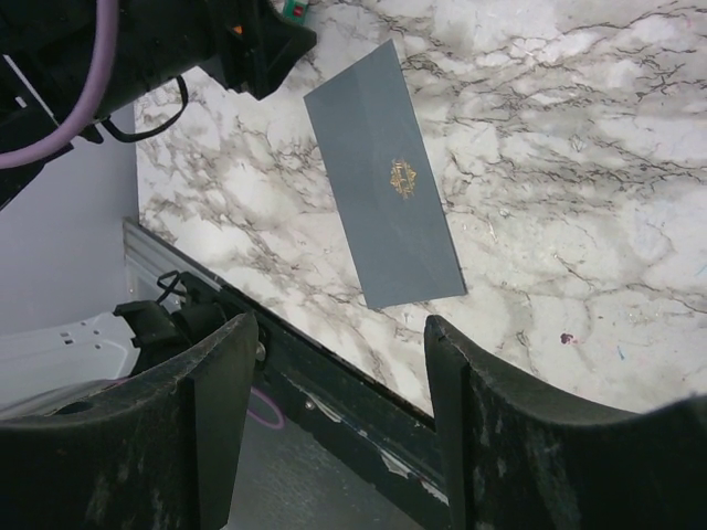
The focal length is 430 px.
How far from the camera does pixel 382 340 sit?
444 millimetres

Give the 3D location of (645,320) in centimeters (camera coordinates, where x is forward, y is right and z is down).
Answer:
(28.9, 19.5, 3.5)

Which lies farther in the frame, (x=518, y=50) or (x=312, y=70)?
(x=312, y=70)

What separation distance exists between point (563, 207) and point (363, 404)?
0.976ft

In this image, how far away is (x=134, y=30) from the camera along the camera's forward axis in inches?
10.69

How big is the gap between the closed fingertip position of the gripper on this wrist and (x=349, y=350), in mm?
336

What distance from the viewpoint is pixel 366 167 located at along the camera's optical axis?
1.314 feet

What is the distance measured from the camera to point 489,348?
368 mm

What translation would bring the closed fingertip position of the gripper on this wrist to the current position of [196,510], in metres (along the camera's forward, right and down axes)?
(-0.056, -0.029, 0.033)

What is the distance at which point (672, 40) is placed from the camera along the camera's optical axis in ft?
0.806

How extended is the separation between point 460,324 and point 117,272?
0.668 meters

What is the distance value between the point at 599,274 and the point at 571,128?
10.2 cm

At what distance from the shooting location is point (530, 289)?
33.3 cm

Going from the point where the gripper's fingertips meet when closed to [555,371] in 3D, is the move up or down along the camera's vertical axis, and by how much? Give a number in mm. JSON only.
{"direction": "down", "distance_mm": 62}

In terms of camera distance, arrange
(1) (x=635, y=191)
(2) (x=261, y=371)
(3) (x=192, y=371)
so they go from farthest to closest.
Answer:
(2) (x=261, y=371) > (1) (x=635, y=191) > (3) (x=192, y=371)

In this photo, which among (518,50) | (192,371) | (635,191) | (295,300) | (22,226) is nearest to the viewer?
(192,371)

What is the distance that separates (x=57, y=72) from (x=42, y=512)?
287 millimetres

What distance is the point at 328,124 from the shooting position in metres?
0.416

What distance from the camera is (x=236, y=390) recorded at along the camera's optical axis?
0.122 metres

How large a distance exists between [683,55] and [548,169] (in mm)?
94

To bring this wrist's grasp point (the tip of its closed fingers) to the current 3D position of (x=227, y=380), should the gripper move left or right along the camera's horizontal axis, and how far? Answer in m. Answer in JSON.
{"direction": "left", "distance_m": 0.029}

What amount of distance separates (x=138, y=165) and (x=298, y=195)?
14.16 inches

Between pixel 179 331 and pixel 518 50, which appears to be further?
pixel 179 331

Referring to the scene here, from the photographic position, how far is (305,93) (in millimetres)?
427

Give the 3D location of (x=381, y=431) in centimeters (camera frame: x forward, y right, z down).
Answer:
(47.3, 2.7, 17.9)

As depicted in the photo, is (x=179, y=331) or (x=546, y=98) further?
(x=179, y=331)

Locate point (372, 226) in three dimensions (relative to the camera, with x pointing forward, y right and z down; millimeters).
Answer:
(413, 15, -39)
